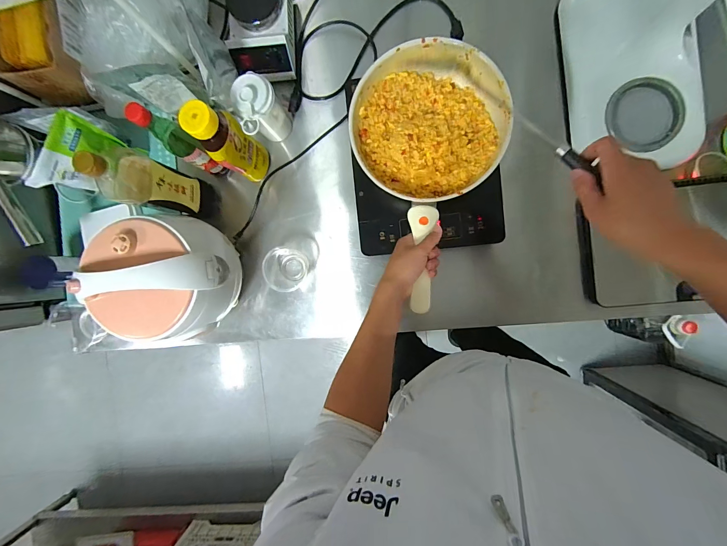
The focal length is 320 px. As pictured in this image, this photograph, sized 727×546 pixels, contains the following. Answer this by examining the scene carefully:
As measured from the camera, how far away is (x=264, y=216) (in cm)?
78.2

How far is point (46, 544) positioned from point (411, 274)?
7.995ft

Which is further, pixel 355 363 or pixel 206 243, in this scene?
pixel 206 243

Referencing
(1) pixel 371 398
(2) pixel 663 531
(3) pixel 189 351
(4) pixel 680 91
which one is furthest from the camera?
(3) pixel 189 351

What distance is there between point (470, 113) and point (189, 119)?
1.552 feet

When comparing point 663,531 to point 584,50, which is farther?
point 584,50

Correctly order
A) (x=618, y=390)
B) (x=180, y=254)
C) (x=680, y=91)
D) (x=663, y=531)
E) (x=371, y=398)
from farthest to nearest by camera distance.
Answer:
(x=618, y=390) > (x=680, y=91) > (x=180, y=254) > (x=371, y=398) > (x=663, y=531)

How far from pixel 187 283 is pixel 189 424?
1.707 m

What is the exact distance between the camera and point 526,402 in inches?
13.56

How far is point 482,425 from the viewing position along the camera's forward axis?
0.328 meters

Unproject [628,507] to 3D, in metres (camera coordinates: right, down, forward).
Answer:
(0.165, 0.146, 0.199)

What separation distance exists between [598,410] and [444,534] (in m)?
0.210

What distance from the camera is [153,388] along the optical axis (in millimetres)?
1739

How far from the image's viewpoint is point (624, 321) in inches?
49.27

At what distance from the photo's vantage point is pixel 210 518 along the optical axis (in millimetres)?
1436

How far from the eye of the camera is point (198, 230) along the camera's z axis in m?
0.581

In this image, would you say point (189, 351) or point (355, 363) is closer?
point (355, 363)

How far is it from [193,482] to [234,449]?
0.297m

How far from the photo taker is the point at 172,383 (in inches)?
68.46

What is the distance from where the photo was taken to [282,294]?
709 mm

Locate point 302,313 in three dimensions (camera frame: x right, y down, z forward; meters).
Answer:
(-0.137, 0.090, 0.717)

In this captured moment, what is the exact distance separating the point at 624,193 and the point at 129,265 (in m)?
0.669

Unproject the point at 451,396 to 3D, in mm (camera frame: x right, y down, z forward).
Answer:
(108, 151, 391)
